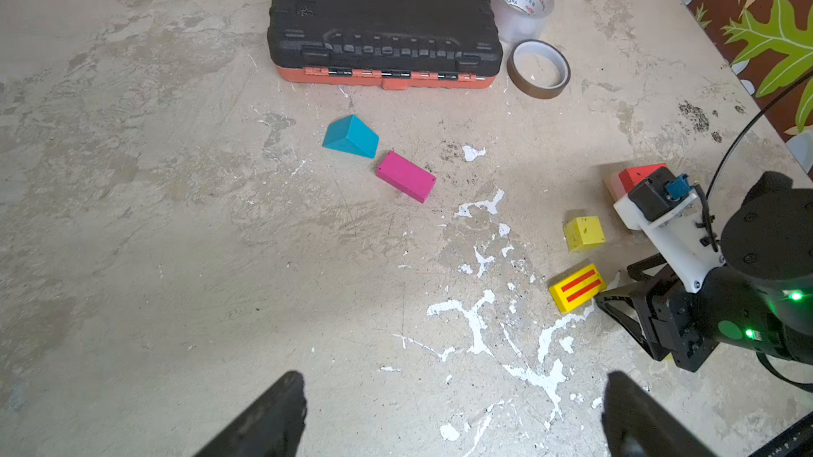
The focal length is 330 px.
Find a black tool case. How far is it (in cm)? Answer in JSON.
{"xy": [384, 15], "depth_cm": 38.1}
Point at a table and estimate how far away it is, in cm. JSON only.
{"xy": [141, 247], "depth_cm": 29.1}
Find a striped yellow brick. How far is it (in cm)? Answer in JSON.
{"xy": [577, 288], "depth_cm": 35.5}
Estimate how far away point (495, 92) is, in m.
0.45
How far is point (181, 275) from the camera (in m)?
0.29
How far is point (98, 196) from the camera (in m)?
0.30
